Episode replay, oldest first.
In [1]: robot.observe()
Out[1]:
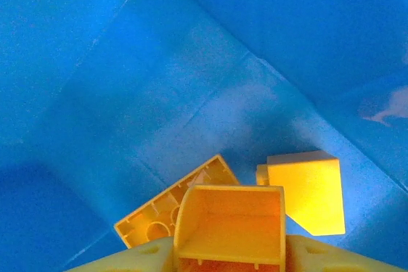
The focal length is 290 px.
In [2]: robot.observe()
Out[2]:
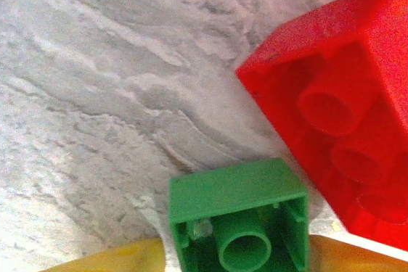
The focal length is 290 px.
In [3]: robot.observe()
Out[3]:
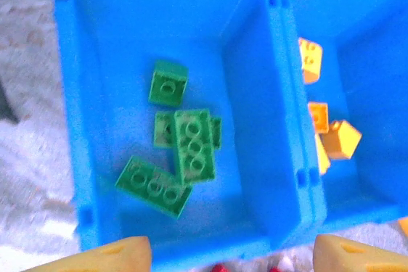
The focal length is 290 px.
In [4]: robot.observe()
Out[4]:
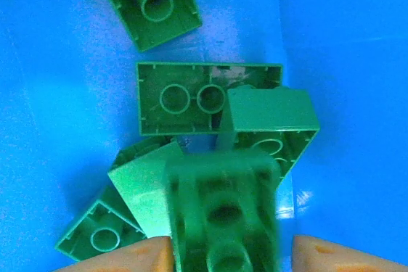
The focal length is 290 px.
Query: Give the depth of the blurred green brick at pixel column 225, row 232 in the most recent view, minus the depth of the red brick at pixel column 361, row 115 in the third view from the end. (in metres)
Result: 0.024 m
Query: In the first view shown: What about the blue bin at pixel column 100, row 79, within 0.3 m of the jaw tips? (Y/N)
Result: Y
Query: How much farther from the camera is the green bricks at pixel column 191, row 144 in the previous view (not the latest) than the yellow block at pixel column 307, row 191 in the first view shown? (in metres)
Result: 0.137 m
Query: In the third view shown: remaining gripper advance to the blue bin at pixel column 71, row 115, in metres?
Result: 0.087 m
